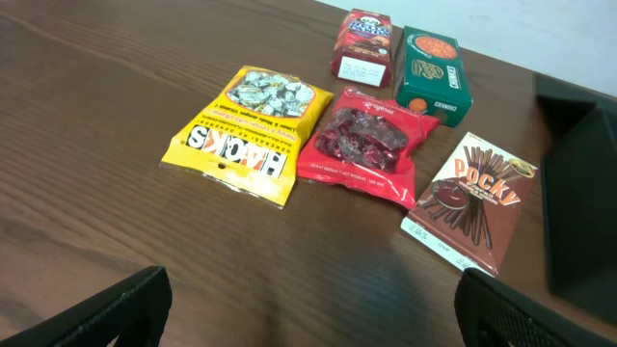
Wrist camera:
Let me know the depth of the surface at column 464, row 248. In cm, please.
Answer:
23.4cm
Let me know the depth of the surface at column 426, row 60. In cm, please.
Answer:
38.5cm
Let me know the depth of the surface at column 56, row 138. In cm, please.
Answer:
27.1cm
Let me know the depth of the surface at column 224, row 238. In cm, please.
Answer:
23.4cm
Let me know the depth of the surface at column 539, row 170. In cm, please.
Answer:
34.9cm
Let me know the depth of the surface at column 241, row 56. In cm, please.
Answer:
40.5cm
